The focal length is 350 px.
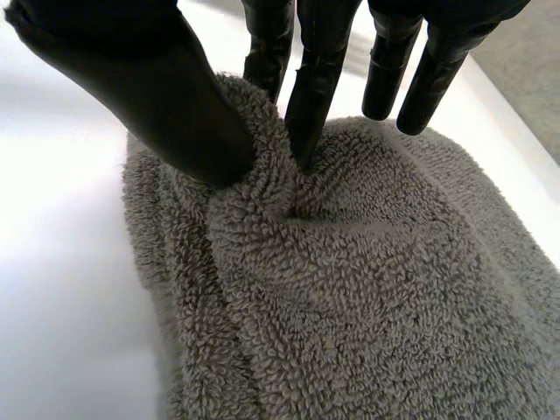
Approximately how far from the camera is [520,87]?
2.165 feet

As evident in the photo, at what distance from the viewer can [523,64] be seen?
0.657 meters

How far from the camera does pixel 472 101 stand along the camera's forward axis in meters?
0.552

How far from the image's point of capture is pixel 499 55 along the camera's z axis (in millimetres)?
693

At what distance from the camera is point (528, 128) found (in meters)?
0.643

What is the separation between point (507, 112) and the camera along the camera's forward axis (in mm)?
627

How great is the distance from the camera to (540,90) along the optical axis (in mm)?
634

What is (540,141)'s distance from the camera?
2.061 feet

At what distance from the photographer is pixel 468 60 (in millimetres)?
699

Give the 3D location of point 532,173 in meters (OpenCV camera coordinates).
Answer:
(0.379, -0.050, 0.506)
